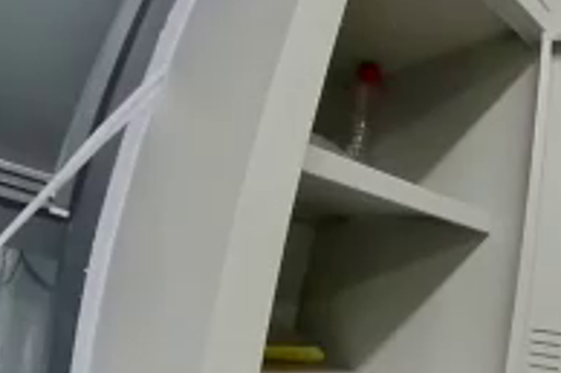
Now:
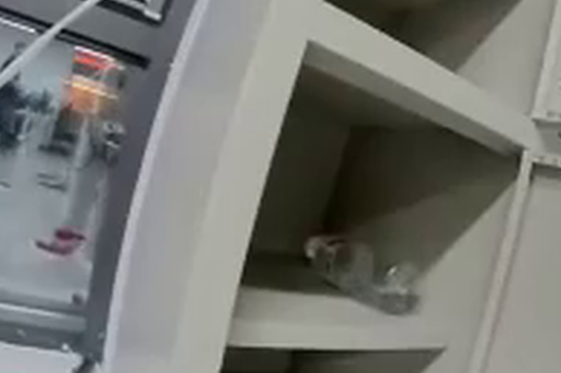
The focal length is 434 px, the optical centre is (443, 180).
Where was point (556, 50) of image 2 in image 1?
[518, 343]
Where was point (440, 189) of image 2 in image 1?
out of view
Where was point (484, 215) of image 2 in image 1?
out of view
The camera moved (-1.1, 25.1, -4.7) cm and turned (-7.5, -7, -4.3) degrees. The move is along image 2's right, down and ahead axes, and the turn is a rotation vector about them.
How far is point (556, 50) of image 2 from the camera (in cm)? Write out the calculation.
Match in image 1: (518, 343)
Lens distortion: too large to triangulate
Depth by eye ≈ 45.1 cm
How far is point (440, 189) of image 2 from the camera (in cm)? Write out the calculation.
Match in image 1: out of view, so can't triangulate
Depth by eye ≈ 54.5 cm
